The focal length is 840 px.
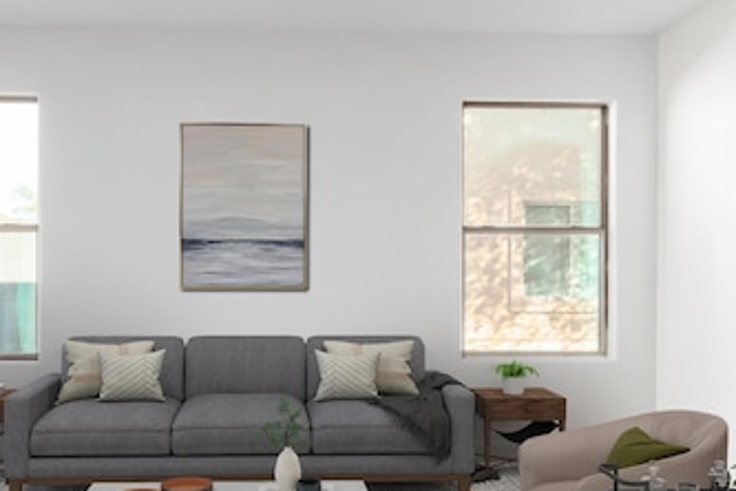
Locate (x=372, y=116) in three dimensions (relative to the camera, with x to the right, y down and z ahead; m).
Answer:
(0.02, -0.89, 5.89)

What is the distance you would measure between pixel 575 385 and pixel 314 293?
194cm

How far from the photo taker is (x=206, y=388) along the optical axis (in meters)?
5.34

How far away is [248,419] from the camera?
15.5 ft

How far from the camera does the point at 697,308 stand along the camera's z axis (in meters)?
5.48

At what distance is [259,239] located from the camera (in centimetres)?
576

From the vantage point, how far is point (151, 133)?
5.69 metres

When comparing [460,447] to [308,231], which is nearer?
[460,447]

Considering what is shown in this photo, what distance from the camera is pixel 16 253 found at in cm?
564

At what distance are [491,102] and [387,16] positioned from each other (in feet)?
3.44

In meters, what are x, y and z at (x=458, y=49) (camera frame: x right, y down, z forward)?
(0.61, -1.35, 5.97)

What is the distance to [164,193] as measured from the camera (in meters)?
5.68

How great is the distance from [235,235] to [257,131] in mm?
730

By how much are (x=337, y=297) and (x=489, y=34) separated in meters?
2.10

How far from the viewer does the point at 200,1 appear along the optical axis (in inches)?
201

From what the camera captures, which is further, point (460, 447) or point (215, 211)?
point (215, 211)

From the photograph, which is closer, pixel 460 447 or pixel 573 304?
pixel 460 447

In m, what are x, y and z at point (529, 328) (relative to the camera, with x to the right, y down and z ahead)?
(1.14, 0.60, 6.09)

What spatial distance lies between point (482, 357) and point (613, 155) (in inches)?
66.1

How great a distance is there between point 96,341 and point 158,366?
20.2 inches

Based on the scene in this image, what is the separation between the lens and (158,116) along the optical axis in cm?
570
